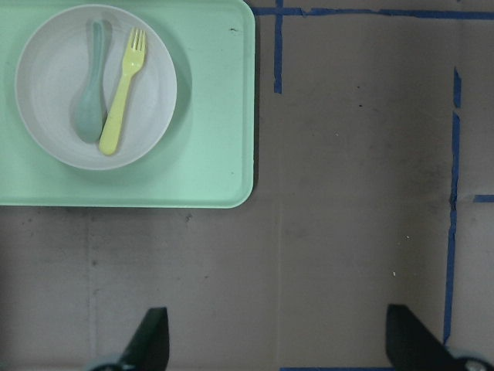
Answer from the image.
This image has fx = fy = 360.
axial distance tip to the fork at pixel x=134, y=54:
31 cm.
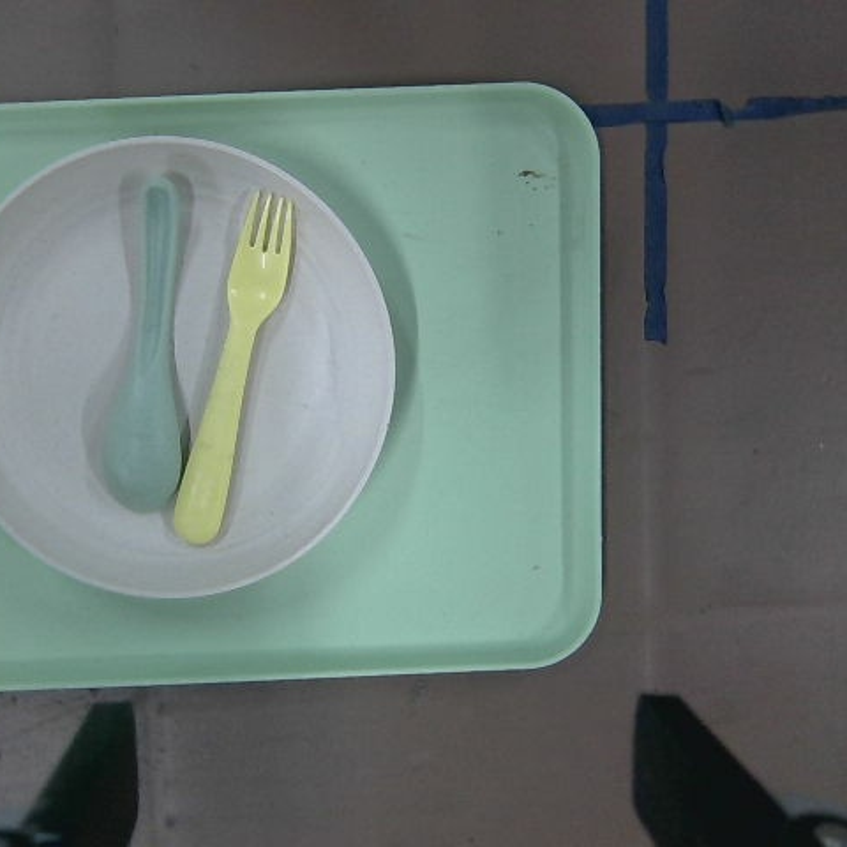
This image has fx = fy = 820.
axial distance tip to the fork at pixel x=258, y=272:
22 cm.
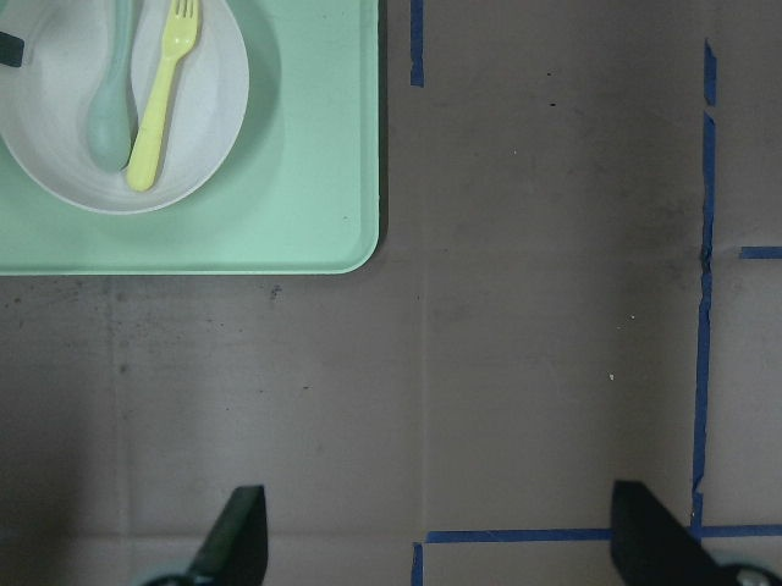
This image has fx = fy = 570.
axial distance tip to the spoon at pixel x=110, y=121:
30 cm.
